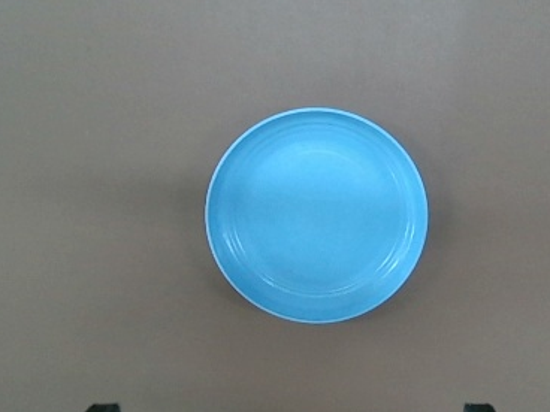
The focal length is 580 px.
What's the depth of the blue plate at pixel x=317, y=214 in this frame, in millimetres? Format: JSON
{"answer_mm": 532}

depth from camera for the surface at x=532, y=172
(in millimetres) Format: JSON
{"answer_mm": 513}

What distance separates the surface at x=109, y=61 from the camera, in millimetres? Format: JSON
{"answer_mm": 524}

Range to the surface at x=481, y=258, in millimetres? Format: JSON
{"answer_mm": 533}

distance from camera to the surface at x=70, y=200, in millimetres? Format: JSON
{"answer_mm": 551}

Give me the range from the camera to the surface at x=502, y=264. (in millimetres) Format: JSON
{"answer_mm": 532}

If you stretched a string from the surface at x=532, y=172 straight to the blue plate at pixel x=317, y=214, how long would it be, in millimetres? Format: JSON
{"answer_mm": 202}

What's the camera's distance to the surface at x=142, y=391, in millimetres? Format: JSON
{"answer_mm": 583}

